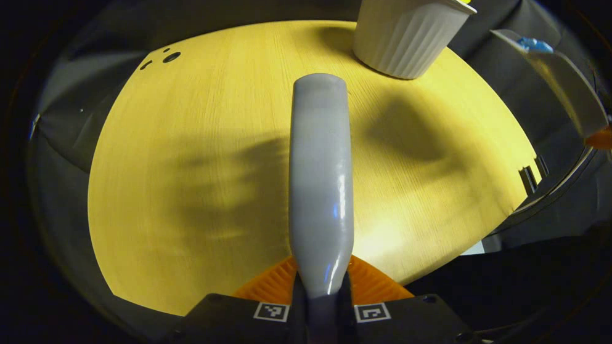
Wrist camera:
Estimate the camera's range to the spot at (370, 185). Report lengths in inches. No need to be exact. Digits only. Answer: 10
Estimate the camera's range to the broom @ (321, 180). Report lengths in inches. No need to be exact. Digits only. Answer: 4
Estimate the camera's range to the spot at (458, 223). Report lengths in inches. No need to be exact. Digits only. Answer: 10
